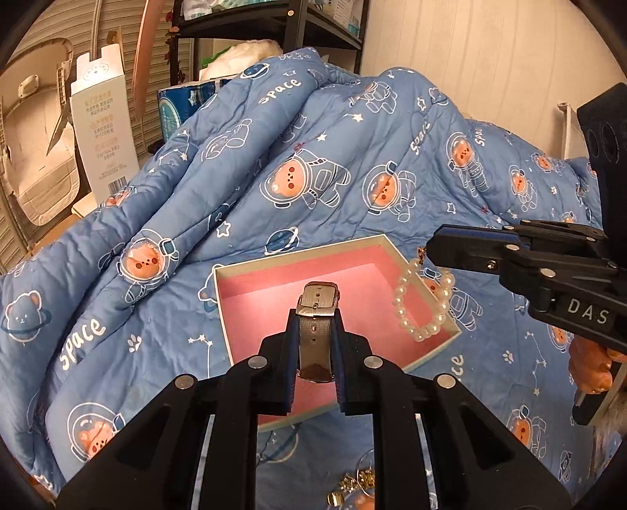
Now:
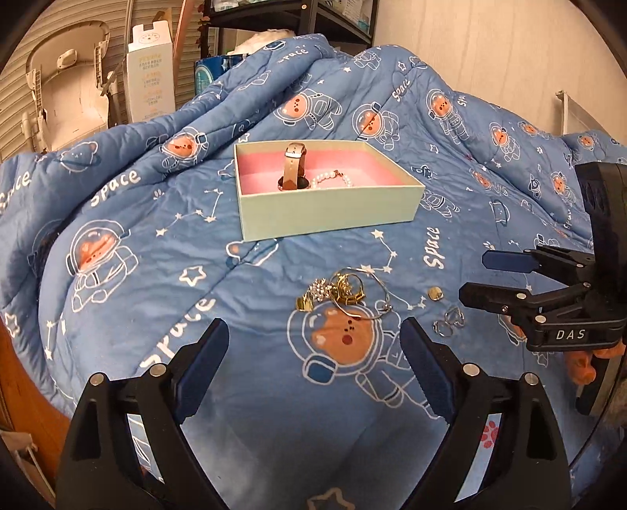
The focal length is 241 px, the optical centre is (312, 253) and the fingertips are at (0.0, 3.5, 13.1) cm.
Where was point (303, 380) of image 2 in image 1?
out of view
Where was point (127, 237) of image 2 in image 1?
[124, 426]
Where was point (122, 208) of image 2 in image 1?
[101, 377]
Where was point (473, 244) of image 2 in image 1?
[494, 363]
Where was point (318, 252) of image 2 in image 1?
[341, 436]
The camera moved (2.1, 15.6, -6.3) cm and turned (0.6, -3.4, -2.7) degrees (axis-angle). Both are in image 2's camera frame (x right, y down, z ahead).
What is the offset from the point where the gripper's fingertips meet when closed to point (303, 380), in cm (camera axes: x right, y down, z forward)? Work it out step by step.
Match in image 1: out of view, so can't triangulate
Depth ≈ 12.7 cm
Right of the camera ≈ -0.6 cm
Down from the camera ≈ 7.4 cm
From the fingertips = (right, down, depth) - fingertips = (-0.6, 7.4, 12.7) - (0.0, 3.5, 13.1) = (-0.6, 3.9, -0.4) cm
Would the fingertips close on that exact spot? no
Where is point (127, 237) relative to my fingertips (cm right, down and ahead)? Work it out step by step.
Match in image 1: (124, 426)
Lens distortion: too large to triangulate
Depth ≈ 18.5 cm
Right of the camera ≈ -18.1 cm
Down from the camera ≈ -1.5 cm
From the fingertips = (right, down, depth) - fingertips = (-18.1, -1.5, 18.5) - (0.0, 3.5, 13.1) = (-18.1, -5.0, 5.4) cm
Would the fingertips close on that exact spot? no
